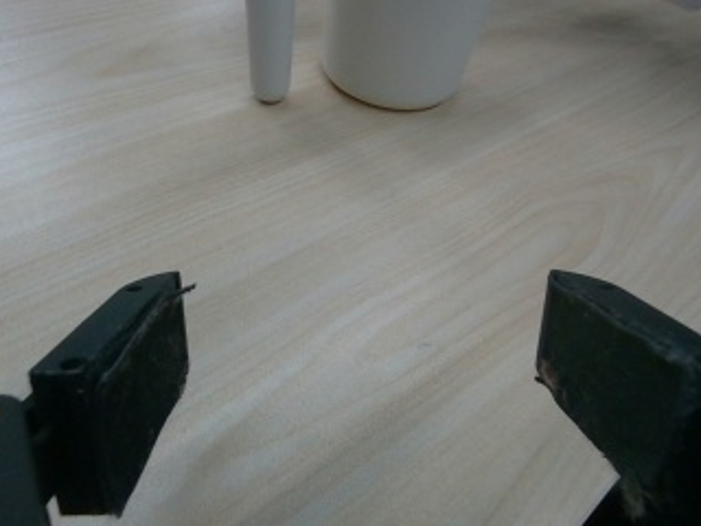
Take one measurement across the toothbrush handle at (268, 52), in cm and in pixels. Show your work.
Actual size ≈ 1.7 cm
Edges: (250, 52), (292, 52)
Size in the image = 292 - 250 = 42 px
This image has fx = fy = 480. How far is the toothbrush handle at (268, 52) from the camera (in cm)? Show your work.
Depth = focal length * actual size / size in the image = 480 * 1.7 / 42 = 19.4 cm
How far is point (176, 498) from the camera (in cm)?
10.5
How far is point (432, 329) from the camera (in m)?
0.144
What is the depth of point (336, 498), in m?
0.110
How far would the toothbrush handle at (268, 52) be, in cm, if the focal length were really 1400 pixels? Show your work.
Depth = focal length * actual size / size in the image = 1400 * 1.7 / 42 = 56.7 cm
